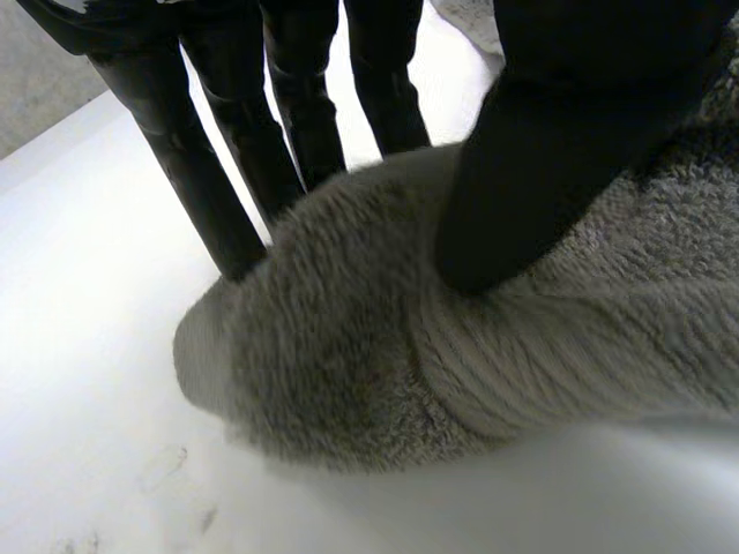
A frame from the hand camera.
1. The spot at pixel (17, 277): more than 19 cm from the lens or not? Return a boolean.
True
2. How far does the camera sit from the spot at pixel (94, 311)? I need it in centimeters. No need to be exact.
Roughly 24 cm.
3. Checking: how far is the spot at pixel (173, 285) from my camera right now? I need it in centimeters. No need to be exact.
Roughly 23 cm.
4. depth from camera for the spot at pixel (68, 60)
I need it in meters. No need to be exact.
Roughly 0.53 m.
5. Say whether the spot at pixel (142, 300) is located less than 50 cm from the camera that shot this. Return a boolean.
True
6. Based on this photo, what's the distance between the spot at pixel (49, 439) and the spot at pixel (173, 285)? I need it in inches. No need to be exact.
Roughly 3 in.
